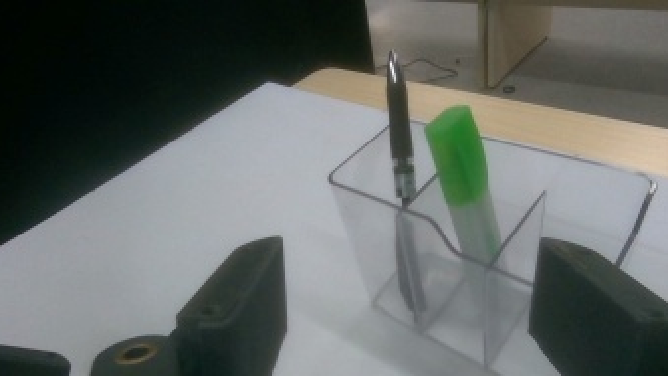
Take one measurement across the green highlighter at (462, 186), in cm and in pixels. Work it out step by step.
True size ≈ 2.0 cm
Opposite edges: (445, 192), (486, 180)
Apparent size = √((486 − 445)² + (192 − 180)²) = 43 px
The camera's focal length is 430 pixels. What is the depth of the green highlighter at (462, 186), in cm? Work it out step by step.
Depth = focal length × true size / apparent size = 430 × 2.0 / 43 = 20.0 cm
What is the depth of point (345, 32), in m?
1.464
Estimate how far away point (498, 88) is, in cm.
180.2
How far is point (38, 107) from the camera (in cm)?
75.7
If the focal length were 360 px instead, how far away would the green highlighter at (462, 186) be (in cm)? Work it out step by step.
Depth = focal length × true size / apparent size = 360 × 2.0 / 43 = 16.7 cm
